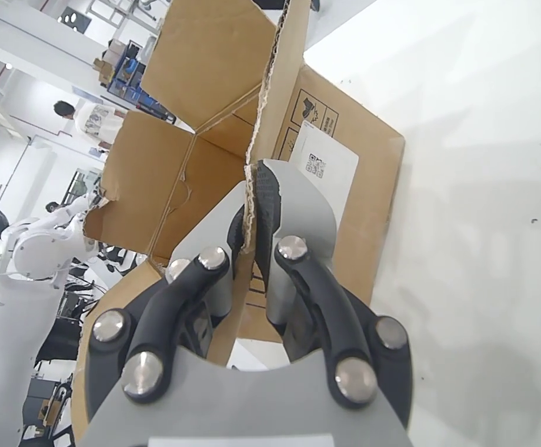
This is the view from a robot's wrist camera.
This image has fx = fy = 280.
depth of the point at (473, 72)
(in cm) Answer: Approximately 26.7 cm.
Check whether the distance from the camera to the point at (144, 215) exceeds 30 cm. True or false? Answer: True.
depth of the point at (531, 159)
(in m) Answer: Its depth is about 0.214 m.
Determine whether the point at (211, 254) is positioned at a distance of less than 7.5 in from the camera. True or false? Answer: True.
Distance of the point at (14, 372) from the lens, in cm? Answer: Looks like 48.2 cm.
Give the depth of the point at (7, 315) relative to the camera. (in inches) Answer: The depth is 18.2 in.
